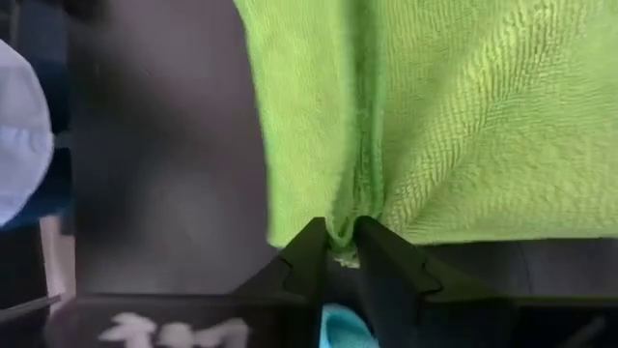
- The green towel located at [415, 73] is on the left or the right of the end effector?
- Should be right.
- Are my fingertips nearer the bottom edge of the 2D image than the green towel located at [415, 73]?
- Yes.
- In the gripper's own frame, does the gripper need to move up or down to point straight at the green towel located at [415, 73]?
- It's up.
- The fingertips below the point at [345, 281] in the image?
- No.
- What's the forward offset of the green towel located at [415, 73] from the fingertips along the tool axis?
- About 2.0 inches, forward only.
